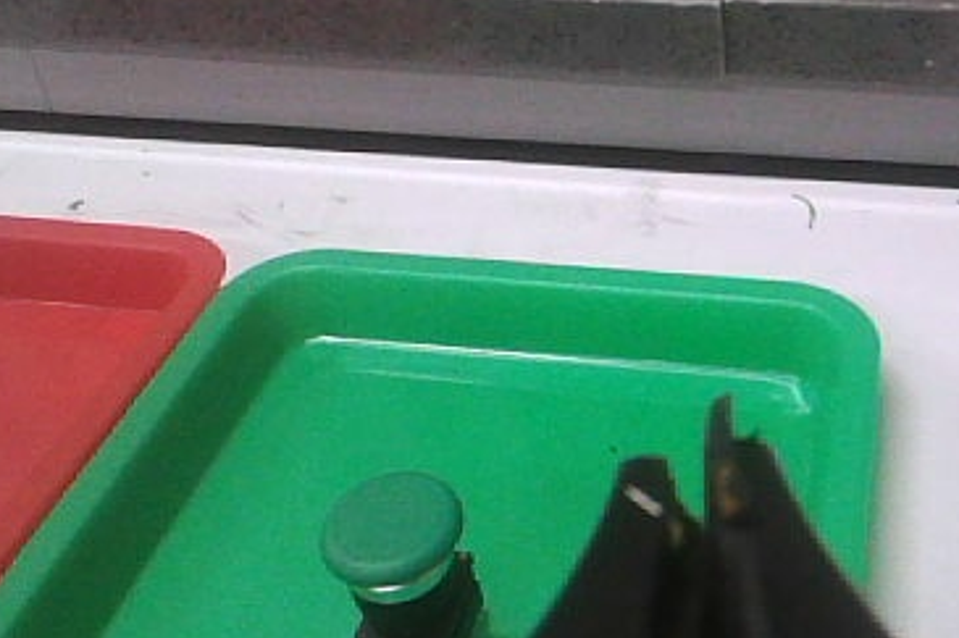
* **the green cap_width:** 1.4 inches
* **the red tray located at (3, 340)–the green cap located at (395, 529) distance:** 11.3 inches
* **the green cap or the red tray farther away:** the red tray
